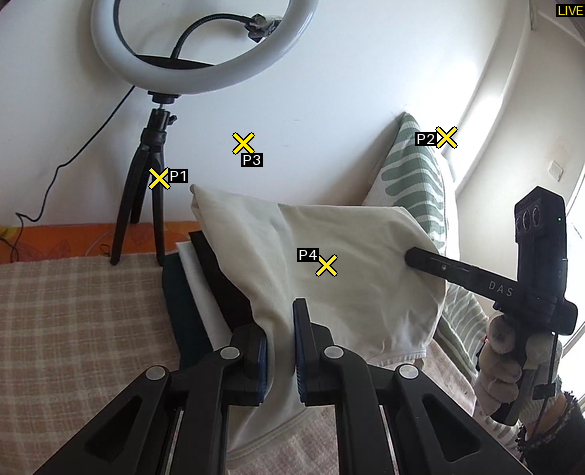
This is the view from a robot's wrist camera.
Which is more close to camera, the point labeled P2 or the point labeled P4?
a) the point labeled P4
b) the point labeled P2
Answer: a) the point labeled P4
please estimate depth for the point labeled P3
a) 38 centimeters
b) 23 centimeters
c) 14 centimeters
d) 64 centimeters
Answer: a) 38 centimeters
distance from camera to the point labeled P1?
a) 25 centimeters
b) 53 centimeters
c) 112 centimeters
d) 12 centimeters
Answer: a) 25 centimeters
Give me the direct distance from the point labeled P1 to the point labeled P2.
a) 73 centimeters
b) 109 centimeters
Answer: b) 109 centimeters
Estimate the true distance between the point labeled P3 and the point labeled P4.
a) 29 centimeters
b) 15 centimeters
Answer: a) 29 centimeters
